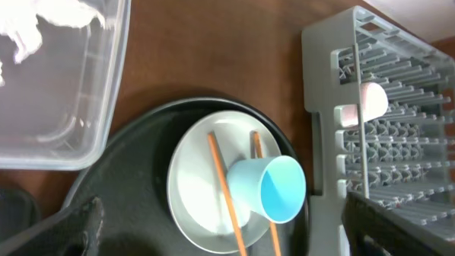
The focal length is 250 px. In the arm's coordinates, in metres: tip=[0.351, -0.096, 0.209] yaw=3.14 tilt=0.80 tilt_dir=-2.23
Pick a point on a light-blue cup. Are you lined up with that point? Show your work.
Light-blue cup: pixel (272, 190)
Where the gripper would land if lowered vertically: (121, 172)
Gap right in the image ≈ 0.181 m
Gap up in the image ≈ -0.026 m
Image right, in the arm's axes = (cos(yaw), sin(yaw)) = (cos(3.14), sin(3.14)) = (-1.000, 0.002)
Image up, in the arm's axes = (-sin(yaw), cos(yaw)) = (-0.002, -1.000)
Move = gap right * image right + gap up * image up = 0.181 * (-1.000, 0.002) + (-0.026) * (-0.002, -1.000) = (-0.181, 0.026) m
New position = tip + move = (0.351, -0.096) + (-0.181, 0.026) = (0.170, -0.070) m
Length of the move = sqrt((-0.181)^2 + 0.026^2) = 0.183 m
Lined up (within 0.02 m)? 0.183 >= 0.02, so no
